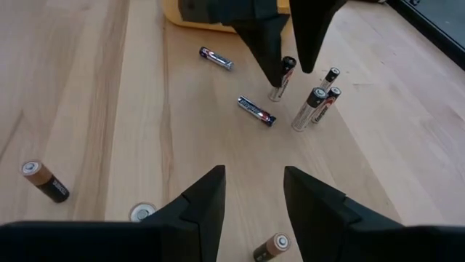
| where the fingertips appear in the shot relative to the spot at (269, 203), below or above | above |
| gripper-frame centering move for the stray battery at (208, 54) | left 41 mm, then up 44 mm |
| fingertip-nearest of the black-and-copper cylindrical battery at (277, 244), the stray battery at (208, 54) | the black-and-copper cylindrical battery |
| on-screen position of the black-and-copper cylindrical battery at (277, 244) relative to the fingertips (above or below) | below |
